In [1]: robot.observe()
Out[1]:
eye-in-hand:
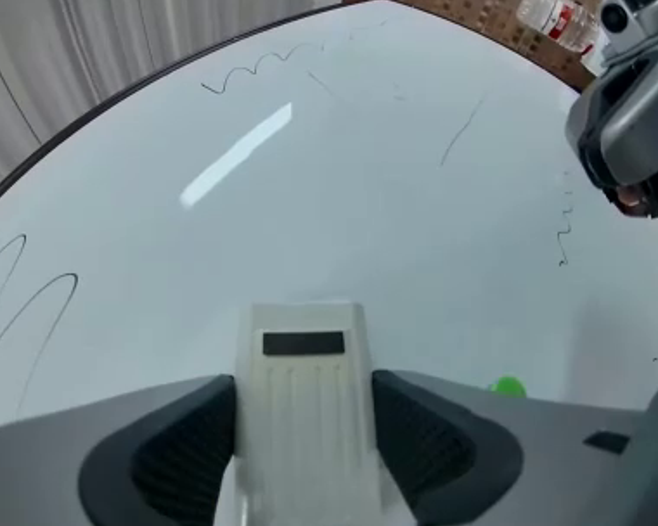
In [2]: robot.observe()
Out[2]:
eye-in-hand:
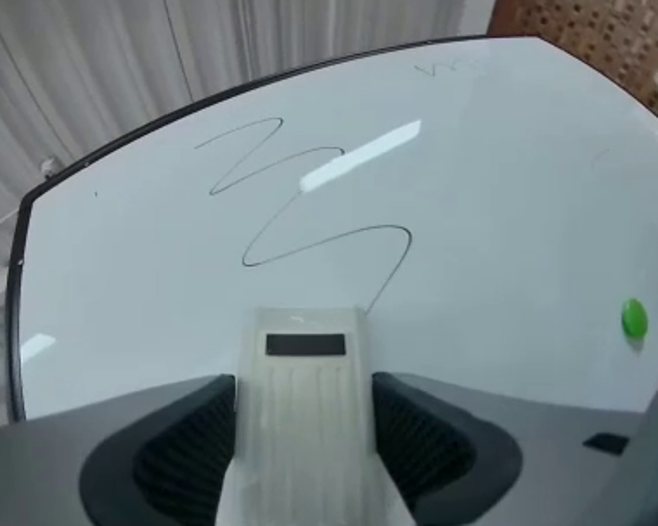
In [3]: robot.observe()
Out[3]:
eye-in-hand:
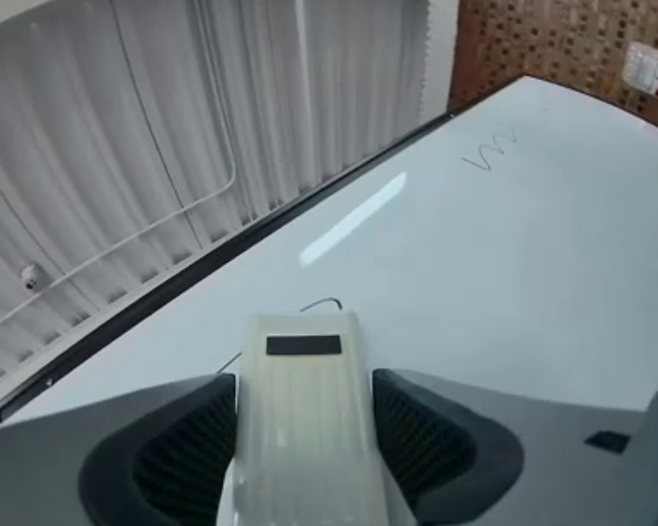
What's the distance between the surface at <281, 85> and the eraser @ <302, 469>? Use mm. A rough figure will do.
1738 mm
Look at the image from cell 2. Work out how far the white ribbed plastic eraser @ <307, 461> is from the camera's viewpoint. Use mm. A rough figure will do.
101 mm
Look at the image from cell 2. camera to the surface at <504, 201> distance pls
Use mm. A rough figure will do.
188 mm
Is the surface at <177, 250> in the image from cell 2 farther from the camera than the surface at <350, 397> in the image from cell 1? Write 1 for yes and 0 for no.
1
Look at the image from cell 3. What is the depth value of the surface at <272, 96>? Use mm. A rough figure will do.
1362 mm
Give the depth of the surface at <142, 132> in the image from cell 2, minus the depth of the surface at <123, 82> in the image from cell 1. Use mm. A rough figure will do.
-770 mm
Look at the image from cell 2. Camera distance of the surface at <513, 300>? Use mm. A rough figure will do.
151 mm
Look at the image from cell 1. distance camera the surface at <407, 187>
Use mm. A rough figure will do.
196 mm
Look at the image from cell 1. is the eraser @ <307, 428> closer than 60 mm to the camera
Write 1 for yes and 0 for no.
0
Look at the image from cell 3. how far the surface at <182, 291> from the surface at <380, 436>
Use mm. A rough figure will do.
146 mm
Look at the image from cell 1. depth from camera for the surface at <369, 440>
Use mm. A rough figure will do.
105 mm
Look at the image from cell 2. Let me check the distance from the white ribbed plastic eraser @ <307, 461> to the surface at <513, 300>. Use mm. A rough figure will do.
148 mm
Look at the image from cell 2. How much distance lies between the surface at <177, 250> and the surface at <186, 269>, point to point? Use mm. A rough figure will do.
18 mm
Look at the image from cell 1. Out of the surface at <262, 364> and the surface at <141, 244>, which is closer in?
the surface at <262, 364>
